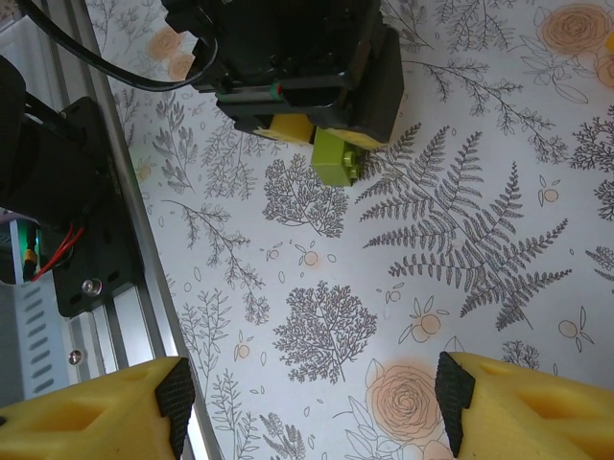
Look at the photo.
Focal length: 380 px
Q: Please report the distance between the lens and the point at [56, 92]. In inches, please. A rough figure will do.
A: 15 inches
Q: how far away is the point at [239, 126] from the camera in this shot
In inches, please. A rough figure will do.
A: 9 inches
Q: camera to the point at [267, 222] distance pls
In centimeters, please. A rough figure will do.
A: 26 centimeters
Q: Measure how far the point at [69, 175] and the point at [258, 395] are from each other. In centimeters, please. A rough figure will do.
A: 21 centimeters
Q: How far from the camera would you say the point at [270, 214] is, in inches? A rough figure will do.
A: 10 inches
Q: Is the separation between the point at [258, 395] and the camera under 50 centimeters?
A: Yes
